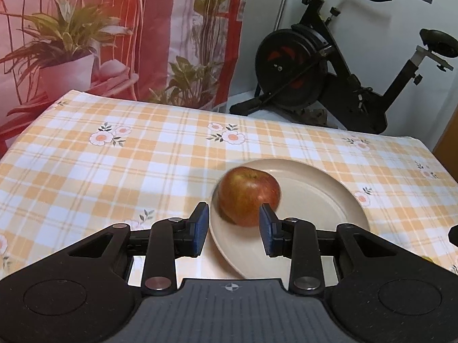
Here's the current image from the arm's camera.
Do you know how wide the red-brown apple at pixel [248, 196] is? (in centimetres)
about 6.6 centimetres
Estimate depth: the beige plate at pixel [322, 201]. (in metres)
about 0.321 metres
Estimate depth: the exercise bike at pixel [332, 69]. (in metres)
about 1.248 metres
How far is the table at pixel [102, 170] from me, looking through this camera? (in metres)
about 0.307 metres
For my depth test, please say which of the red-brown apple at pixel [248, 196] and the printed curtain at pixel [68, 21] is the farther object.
the printed curtain
